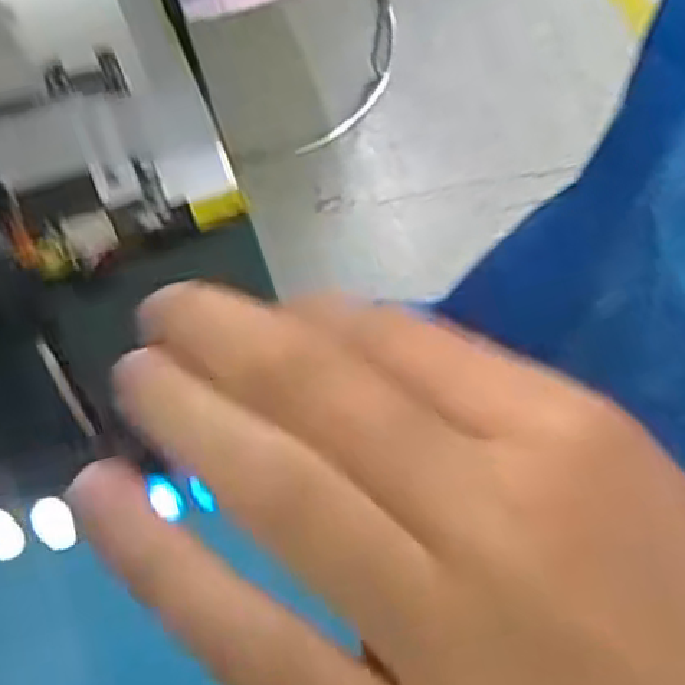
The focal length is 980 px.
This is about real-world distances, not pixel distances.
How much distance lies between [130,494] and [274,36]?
3.386ft

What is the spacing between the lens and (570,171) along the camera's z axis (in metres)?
1.14

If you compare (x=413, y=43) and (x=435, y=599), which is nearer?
(x=435, y=599)

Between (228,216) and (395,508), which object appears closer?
(395,508)

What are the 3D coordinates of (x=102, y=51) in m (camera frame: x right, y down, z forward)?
(-0.064, -0.078, 0.255)

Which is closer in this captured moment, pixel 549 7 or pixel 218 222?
pixel 218 222

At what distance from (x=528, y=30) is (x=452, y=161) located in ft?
0.61

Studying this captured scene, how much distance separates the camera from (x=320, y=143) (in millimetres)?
1155

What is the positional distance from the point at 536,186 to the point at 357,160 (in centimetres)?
20.7

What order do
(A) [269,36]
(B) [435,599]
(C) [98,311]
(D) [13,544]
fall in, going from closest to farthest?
(B) [435,599] → (D) [13,544] → (C) [98,311] → (A) [269,36]

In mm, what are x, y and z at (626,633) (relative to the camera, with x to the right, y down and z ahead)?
(37, 38, 134)

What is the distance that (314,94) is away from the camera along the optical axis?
1165 mm

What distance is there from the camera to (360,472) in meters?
0.14

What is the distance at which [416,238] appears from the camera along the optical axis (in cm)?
111.8

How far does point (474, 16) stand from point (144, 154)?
39.42 inches

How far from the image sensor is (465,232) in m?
1.13

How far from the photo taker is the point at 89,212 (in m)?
0.23

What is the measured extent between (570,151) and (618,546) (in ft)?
3.52

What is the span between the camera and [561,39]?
1.18 metres

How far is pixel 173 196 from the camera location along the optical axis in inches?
9.45

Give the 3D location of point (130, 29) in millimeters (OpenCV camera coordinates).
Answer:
(-58, -85, 258)

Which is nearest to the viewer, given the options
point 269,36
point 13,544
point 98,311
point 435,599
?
point 435,599

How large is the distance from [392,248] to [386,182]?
83 mm
